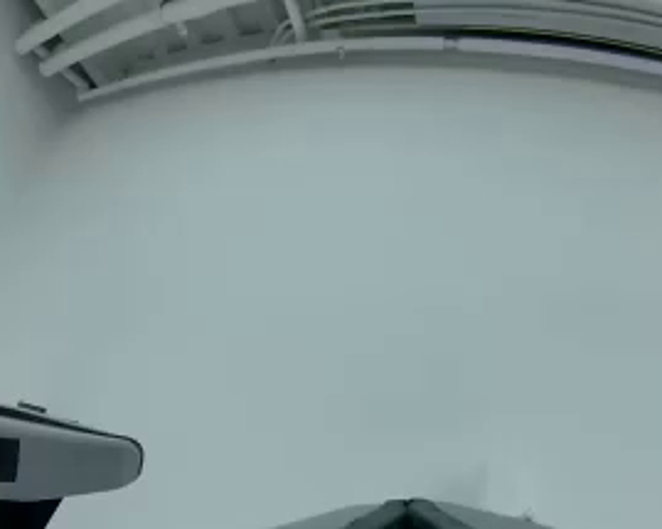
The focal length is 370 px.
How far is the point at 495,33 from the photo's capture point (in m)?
1.19

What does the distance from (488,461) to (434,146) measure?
2.730 feet

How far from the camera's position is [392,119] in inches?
44.04

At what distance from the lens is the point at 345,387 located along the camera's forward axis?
747 mm

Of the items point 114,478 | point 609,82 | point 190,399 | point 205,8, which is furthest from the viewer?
point 205,8

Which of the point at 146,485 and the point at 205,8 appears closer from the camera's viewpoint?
the point at 146,485

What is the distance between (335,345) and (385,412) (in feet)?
0.59

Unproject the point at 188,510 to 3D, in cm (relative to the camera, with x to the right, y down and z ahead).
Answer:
(-33.3, 51.1, 70.5)

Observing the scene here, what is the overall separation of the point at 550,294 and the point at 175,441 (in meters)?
0.91

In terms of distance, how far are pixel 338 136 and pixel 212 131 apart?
48.1 cm

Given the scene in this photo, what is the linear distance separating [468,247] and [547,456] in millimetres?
495

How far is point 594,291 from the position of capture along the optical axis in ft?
2.26

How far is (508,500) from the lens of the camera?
0.54 metres

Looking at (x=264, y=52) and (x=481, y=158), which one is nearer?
(x=481, y=158)

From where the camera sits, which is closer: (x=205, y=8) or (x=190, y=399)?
(x=190, y=399)

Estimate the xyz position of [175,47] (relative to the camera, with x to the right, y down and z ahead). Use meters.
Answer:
(-0.759, -1.019, 1.686)

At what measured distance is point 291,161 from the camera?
113.0 centimetres

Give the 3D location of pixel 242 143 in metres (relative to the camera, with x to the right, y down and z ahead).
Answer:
(-0.295, -0.394, 1.239)

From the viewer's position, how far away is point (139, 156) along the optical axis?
4.542ft

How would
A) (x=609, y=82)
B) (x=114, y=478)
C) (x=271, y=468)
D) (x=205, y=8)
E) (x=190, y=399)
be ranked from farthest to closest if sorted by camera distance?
(x=205, y=8) > (x=609, y=82) > (x=190, y=399) > (x=271, y=468) > (x=114, y=478)

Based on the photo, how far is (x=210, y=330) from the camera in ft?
2.98

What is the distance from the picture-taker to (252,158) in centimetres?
118.6

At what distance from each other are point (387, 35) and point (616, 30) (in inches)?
32.45
